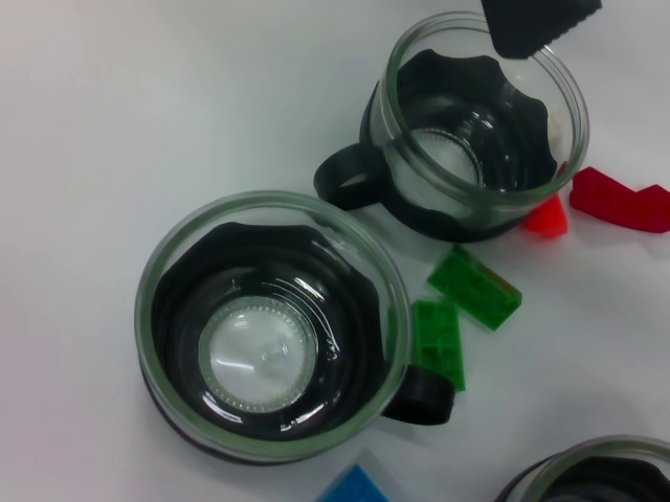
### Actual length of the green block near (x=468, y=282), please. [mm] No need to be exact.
~31 mm.

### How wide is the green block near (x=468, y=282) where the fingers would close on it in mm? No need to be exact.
~18 mm.

